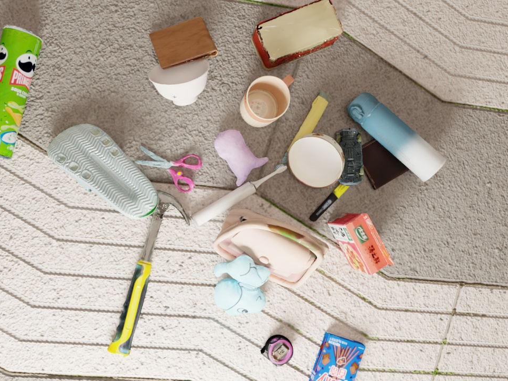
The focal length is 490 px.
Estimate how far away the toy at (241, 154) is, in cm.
97.0
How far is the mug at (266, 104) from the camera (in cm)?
94.8
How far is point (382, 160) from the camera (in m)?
1.02
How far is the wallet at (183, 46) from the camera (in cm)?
94.8
